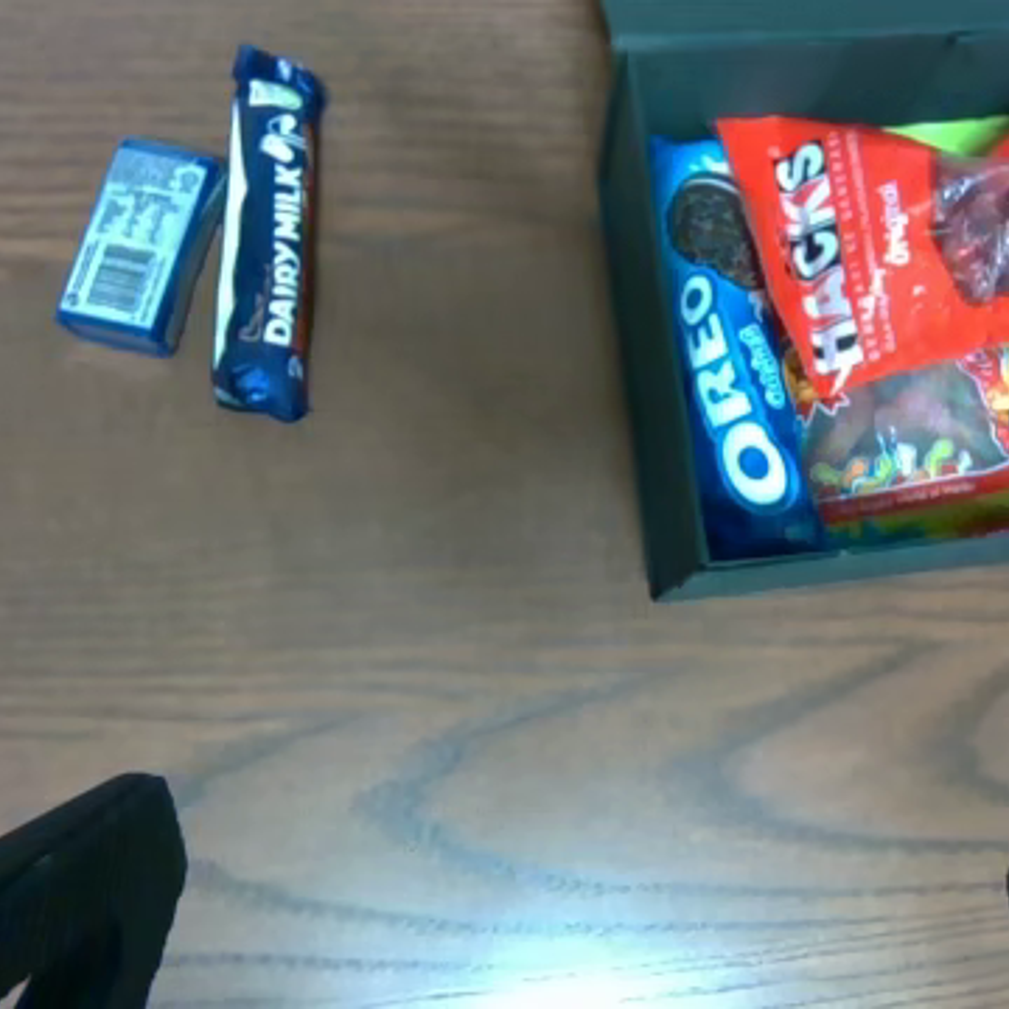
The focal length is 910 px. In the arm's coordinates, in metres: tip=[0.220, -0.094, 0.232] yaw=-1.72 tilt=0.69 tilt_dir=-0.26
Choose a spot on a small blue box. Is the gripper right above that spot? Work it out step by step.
Small blue box: pixel (144, 248)
Going straight down, the gripper lands at: (525, 751)
Offset right in the image ≈ -0.146 m
Offset up in the image ≈ 0.180 m
Image right, in the arm's axes = (cos(yaw), sin(yaw)) = (cos(-1.72), sin(-1.72)) = (-0.149, -0.989)
Image up, in the arm's axes = (-sin(yaw), cos(yaw)) = (0.989, -0.149)
Move = offset right · image right + offset up · image up = -0.146 · (-0.149, -0.989) + 0.180 · (0.989, -0.149) = (0.200, 0.118) m
New position = tip + move = (0.220, -0.094) + (0.200, 0.118) = (0.420, 0.024) m
Distance to move = √(0.200² + 0.118²) = 0.232 m
Lined up (within 0.02 m)? 0.232 ≥ 0.02, so no
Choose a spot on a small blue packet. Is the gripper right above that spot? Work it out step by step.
Small blue packet: pixel (267, 242)
Going straight down, the gripper lands at: (525, 751)
Offset right in the image ≈ -0.100 m
Offset up in the image ≈ 0.183 m
Image right, in the arm's axes = (cos(yaw), sin(yaw)) = (cos(-1.72), sin(-1.72)) = (-0.149, -0.989)
Image up, in the arm's axes = (-sin(yaw), cos(yaw)) = (0.989, -0.149)
Move = offset right · image right + offset up · image up = -0.100 · (-0.149, -0.989) + 0.183 · (0.989, -0.149) = (0.196, 0.072) m
New position = tip + move = (0.220, -0.094) + (0.196, 0.072) = (0.416, -0.022) m
Distance to move = √(0.196² + 0.072²) = 0.209 m
Lined up (within 0.02 m)? 0.209 ≥ 0.02, so no
